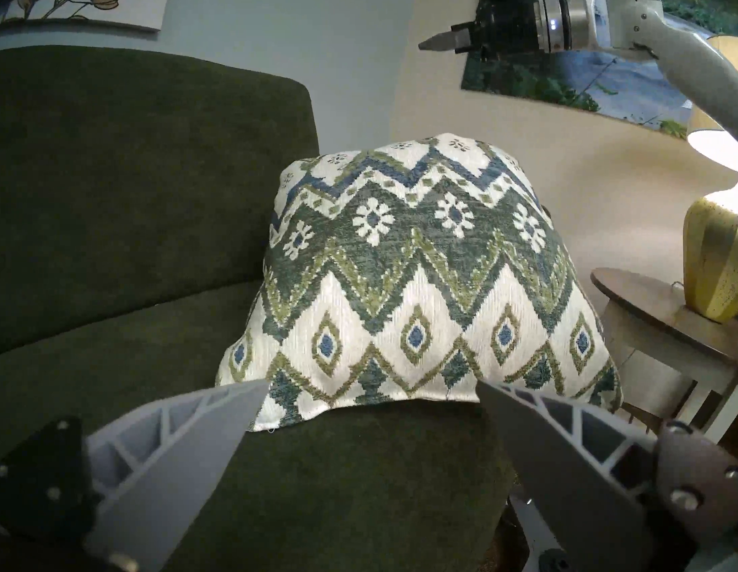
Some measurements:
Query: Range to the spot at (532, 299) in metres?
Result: Roughly 0.30 metres
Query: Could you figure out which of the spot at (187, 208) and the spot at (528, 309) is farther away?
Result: The spot at (187, 208)
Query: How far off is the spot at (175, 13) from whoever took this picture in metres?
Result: Roughly 0.72 metres
